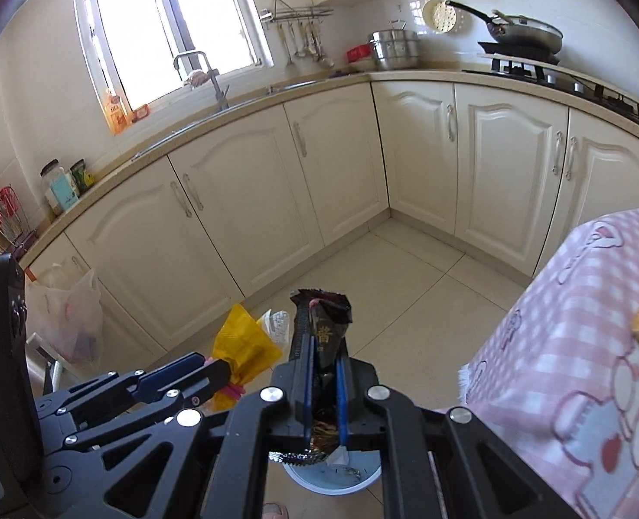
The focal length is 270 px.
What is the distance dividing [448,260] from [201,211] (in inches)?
39.76

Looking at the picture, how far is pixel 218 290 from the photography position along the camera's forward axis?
99.7cm

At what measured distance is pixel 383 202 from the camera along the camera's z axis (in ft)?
4.350

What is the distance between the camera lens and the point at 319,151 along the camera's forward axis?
0.979m

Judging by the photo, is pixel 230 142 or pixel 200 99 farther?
pixel 200 99

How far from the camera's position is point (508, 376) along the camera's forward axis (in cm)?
19.1

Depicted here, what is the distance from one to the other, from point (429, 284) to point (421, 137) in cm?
59.7

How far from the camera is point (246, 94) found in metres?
1.167

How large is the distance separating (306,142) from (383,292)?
651 millimetres

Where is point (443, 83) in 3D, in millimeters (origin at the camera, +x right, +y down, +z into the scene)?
(420, -612, 698)

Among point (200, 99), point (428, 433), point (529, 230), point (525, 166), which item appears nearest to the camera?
point (428, 433)

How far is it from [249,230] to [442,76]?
0.894m

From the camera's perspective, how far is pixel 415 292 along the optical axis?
1.002 meters

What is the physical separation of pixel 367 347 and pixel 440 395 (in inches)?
11.99

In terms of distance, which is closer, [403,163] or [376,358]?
[376,358]

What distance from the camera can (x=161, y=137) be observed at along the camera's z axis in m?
1.043

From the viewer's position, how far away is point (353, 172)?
1.127m

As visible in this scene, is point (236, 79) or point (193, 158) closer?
point (193, 158)

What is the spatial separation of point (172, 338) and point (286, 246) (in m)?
0.621

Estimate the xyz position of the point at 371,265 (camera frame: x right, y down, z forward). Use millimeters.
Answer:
(232, 25, 1174)

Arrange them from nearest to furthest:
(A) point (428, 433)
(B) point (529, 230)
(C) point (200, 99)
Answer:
1. (A) point (428, 433)
2. (B) point (529, 230)
3. (C) point (200, 99)

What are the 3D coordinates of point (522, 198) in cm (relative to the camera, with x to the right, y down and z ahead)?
(68.2, -21.9, 69.6)

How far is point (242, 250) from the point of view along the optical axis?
3.234 ft
